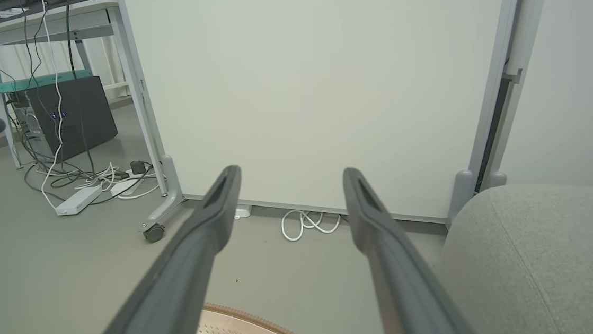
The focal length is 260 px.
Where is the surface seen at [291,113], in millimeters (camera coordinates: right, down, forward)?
(-17, -153, 753)

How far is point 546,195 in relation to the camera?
392 mm

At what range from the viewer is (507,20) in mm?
534

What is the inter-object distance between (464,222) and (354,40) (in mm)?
467

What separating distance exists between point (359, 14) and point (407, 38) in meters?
0.13

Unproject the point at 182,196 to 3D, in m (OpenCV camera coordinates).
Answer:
(-0.446, 0.116, 1.010)

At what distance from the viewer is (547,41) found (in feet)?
1.73

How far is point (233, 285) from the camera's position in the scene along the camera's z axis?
712mm

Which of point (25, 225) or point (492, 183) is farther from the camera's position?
point (25, 225)

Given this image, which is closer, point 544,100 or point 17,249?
point 544,100

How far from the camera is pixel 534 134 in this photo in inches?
24.31

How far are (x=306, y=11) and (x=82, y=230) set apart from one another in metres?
1.10

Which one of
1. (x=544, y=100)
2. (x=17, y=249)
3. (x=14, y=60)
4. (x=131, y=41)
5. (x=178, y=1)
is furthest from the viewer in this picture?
(x=14, y=60)

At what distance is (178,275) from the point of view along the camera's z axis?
0.06 m

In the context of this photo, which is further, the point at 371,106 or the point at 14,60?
the point at 14,60

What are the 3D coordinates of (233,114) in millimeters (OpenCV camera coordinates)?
(-195, -162, 800)

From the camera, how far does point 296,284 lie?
704 mm

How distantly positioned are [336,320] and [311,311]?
0.06 meters

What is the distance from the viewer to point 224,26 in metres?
0.69

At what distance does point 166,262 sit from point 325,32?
2.226ft

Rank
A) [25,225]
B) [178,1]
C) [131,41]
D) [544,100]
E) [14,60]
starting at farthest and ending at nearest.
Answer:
[14,60], [25,225], [131,41], [178,1], [544,100]

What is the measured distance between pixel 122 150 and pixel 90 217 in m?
0.92

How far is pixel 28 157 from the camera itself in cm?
161.4
